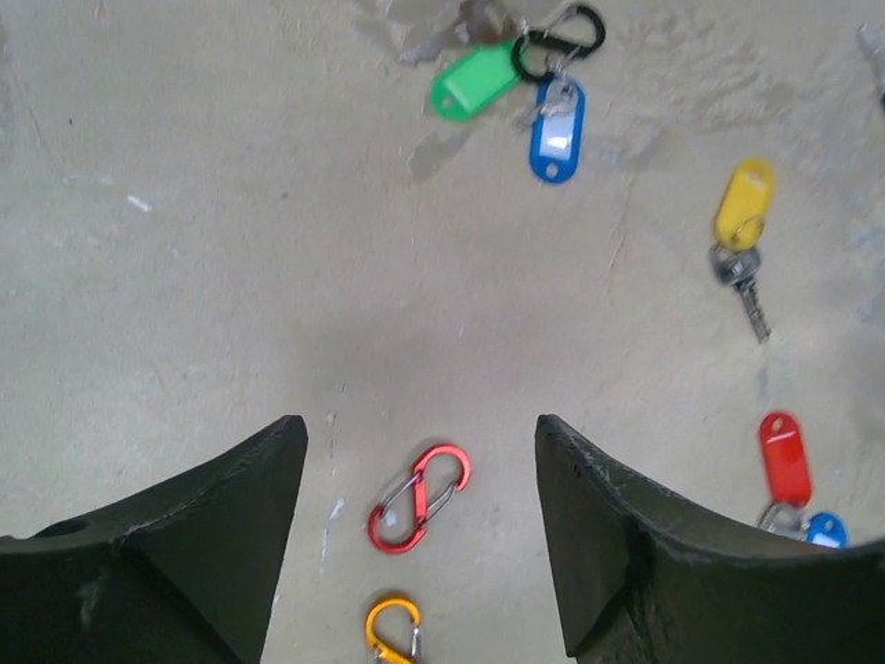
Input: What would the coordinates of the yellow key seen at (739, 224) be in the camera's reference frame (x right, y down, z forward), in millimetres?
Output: (137, -53, 252)
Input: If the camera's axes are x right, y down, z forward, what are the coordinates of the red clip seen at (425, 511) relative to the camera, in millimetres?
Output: (-10, 72, 222)
